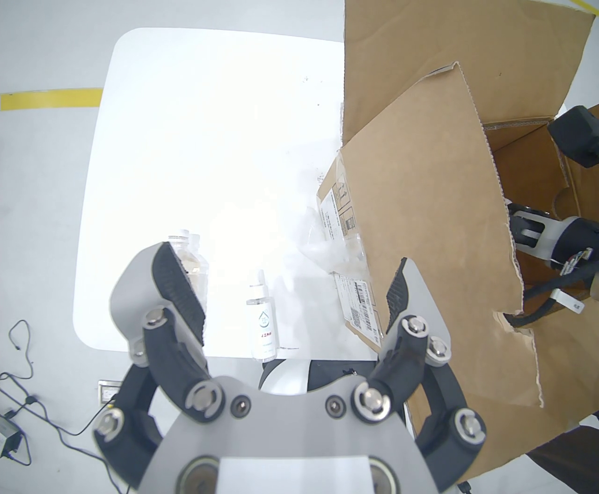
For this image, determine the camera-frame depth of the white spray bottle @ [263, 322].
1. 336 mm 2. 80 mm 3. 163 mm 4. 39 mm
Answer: 1
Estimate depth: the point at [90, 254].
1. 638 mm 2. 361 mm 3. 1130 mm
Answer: 2
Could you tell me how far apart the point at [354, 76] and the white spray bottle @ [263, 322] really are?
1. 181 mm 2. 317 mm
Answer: 2
